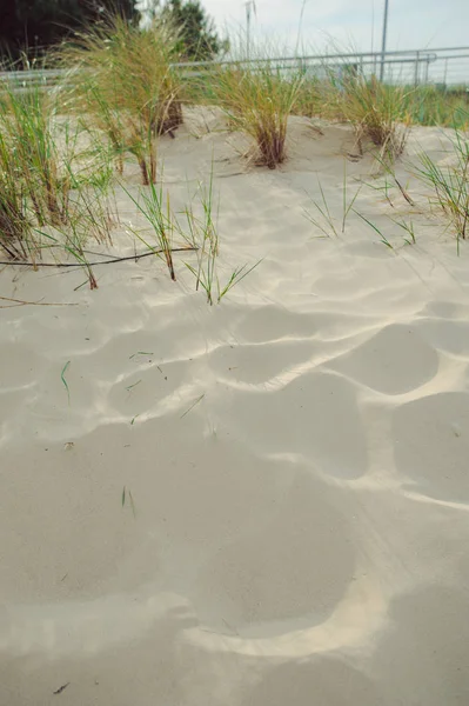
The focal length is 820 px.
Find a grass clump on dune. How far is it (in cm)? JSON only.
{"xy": [128, 86], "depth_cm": 378.0}
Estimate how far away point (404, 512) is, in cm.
211.8
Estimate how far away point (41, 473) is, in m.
2.200
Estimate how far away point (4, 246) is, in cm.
274.8
